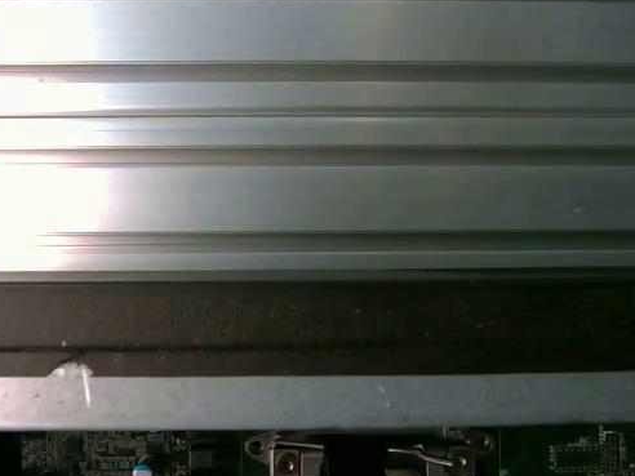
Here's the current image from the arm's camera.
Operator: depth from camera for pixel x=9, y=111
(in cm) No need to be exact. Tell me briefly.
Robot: The z-distance from the camera to pixel x=9, y=111 is 23 cm.
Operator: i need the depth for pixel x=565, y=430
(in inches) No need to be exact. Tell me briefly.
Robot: From the lens, pixel x=565, y=430 is about 8 in away.
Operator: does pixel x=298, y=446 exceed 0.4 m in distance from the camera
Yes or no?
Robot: No
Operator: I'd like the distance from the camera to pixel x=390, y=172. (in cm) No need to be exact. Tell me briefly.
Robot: From the viewpoint of this photo, pixel x=390, y=172 is 23 cm away.
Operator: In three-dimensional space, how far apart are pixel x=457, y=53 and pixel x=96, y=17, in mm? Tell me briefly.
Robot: In the real scene, pixel x=457, y=53 and pixel x=96, y=17 are separated by 167 mm, point to point.
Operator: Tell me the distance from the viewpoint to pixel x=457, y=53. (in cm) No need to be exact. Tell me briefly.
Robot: Looking through the camera, pixel x=457, y=53 is about 24 cm away.
